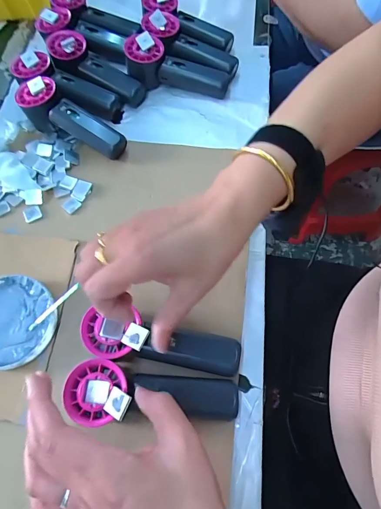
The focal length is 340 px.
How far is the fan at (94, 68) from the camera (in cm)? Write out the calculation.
Opposite edges: (51, 34), (138, 106)
Physical size: about 16.7 cm
Size in the image = sqrt((138 - 51)^2 + (106 - 34)^2) = 113 px
Depth = focal length * physical size / size in the image = 340 * 16.7 / 113 = 50.2 cm
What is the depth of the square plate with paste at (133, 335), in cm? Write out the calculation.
Opposite edges: (140, 325), (129, 347)
Physical size: about 2.3 cm
Size in the image = sqrt((140 - 129)^2 + (347 - 325)^2) = 25 px
Depth = focal length * physical size / size in the image = 340 * 2.3 / 25 = 31.3 cm
